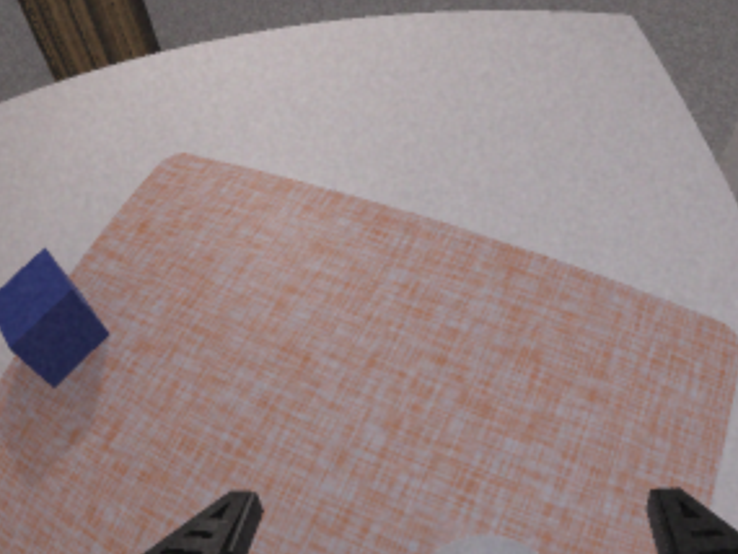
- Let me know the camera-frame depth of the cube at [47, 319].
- approximately 32.5 centimeters
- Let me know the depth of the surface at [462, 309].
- approximately 34.5 centimeters
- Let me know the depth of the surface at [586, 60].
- approximately 49.3 centimeters
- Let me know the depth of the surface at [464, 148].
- approximately 43.0 centimeters
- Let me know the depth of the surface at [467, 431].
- approximately 30.0 centimeters
